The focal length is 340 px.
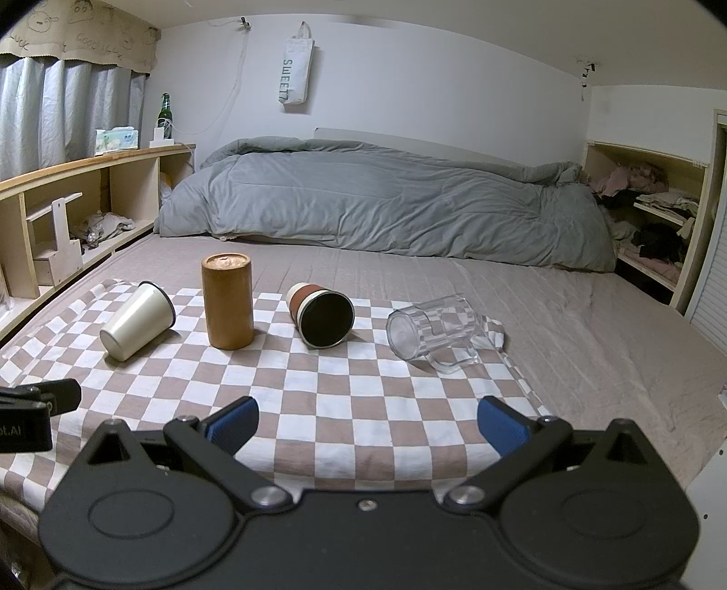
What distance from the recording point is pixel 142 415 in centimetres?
30.7

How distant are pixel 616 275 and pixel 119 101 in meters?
2.334

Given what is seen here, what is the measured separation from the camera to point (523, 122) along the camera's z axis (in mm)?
1350

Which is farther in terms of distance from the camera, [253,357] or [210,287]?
[253,357]

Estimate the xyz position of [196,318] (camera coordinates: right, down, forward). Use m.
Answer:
(-0.280, 0.007, 0.495)

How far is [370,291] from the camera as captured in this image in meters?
0.857

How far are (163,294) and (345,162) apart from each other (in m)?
1.007

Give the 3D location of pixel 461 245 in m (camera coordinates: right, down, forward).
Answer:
(0.329, -0.250, 1.182)

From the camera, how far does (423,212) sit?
1.179m

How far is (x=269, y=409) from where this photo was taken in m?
0.356

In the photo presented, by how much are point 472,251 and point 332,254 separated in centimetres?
50.7

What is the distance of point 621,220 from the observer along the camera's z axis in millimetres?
1331

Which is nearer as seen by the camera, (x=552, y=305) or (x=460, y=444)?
(x=460, y=444)

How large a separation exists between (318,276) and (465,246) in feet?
1.901

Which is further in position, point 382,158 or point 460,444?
point 382,158

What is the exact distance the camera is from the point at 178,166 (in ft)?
4.164

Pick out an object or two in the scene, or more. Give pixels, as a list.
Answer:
- clear glass mug [431, 333]

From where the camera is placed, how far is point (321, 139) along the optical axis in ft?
4.316
